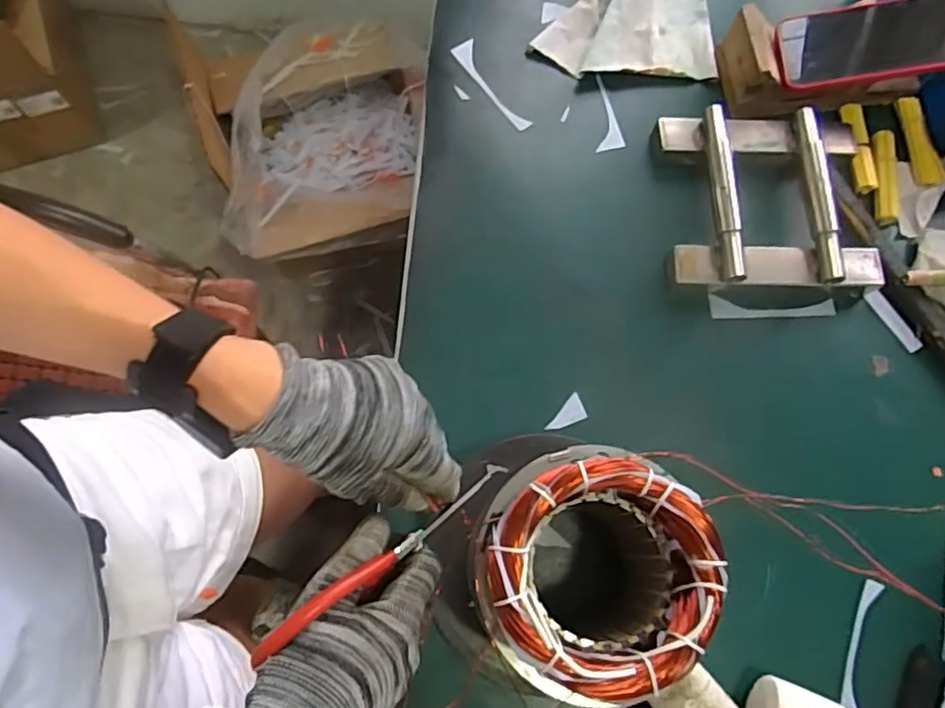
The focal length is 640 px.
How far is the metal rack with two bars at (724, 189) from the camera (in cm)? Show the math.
Edge pixels: (672, 263), (882, 264)
True size across the line of sight ≈ 20.4 cm
Apparent size = √((882 - 672)² + (264 - 263)²) = 210 px
Depth = focal length × true size / apparent size = 640 × 20.4 / 210 = 62.2 cm
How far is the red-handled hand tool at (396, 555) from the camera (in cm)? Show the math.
Edge pixels: (251, 659), (507, 468)
True size across the line of sight ≈ 18.0 cm
Apparent size = √((507 - 251)² + (659 - 468)²) = 319 px
Depth = focal length × true size / apparent size = 640 × 18.0 / 319 = 36.1 cm
